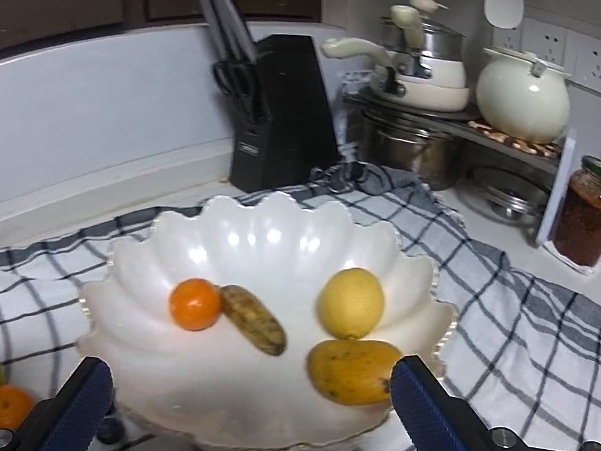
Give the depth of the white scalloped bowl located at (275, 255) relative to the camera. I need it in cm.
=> 38.5 cm
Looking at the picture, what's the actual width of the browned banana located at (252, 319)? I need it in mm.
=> 29 mm
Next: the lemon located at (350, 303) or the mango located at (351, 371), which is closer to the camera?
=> the mango
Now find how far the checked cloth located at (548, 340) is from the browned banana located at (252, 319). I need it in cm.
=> 30.3 cm
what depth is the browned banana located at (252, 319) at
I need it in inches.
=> 11.6 in
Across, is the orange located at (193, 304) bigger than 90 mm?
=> nope
